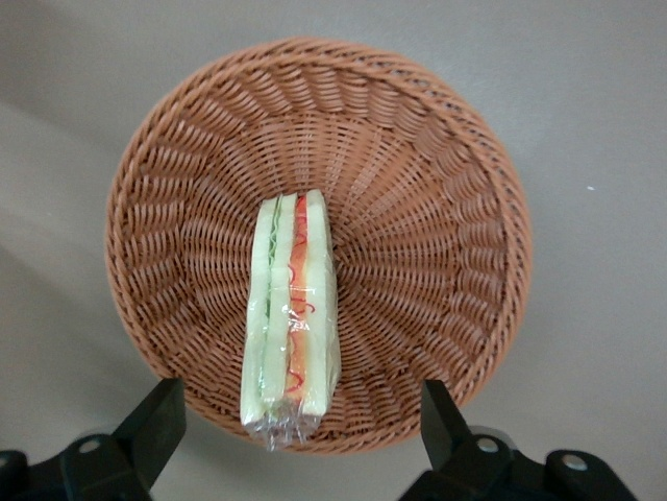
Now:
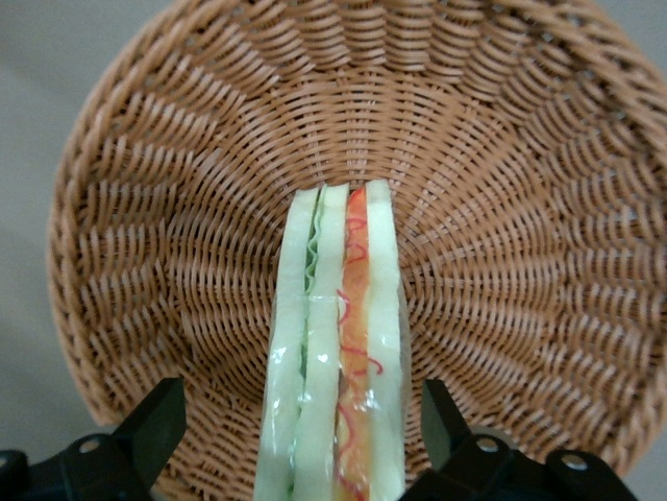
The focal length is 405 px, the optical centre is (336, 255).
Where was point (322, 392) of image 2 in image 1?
[279, 325]
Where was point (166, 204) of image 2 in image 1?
[178, 215]
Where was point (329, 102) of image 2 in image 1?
[281, 137]
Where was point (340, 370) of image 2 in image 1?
[290, 312]
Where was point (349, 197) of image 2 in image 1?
[297, 203]
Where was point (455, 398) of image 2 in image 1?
[392, 336]
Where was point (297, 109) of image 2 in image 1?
[260, 143]
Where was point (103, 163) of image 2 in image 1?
[135, 194]
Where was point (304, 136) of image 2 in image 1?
[266, 162]
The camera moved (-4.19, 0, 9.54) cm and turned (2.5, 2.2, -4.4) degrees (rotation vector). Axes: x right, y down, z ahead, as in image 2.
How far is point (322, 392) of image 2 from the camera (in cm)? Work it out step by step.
Match in image 1: (279, 325)
Lens distortion: small
Without the rotation = (279, 325) rotated by (-2.5, -2.2, 4.4) degrees = (257, 339)
Disparity in x = 257 - 322 = -65 px
Pixels from centre = 257 - 336 = -79 px
Depth = (focal length · move right - pixels from centre · move ahead) / disparity = (405 · (-4.19) - (-79) · 9.54) / (-65) = (-1696.95 - (-753.66)) / (-65) = -943.29 / (-65) = 14.5 cm
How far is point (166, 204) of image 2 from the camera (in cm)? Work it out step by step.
Match in image 1: (178, 215)
Lens distortion: small
Without the rotation = (178, 215) rotated by (-2.5, -2.2, 4.4) degrees = (163, 220)
Disparity in y = 220 - 204 = 16 px
Pixels from centre = 220 - 255 = -35 px
Depth = (focal length · move down - pixels from centre · move ahead) / disparity = (405 · 0 - (-35) · 9.54) / 16 = (0 - (-333.9)) / 16 = 333.9 / 16 = 20.9 cm
